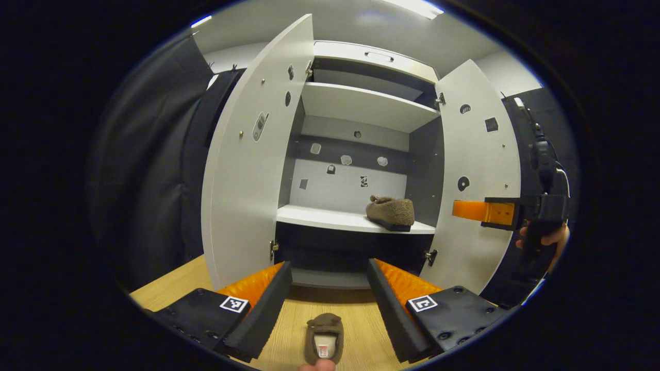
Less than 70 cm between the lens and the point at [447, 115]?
yep
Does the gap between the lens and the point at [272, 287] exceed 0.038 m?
yep
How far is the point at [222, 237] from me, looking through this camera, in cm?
About 15.5 cm.
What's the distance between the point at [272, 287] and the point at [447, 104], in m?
Around 0.646 m.
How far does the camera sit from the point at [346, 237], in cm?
About 68.3 cm from the camera.
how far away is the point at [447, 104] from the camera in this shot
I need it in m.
0.373 m.
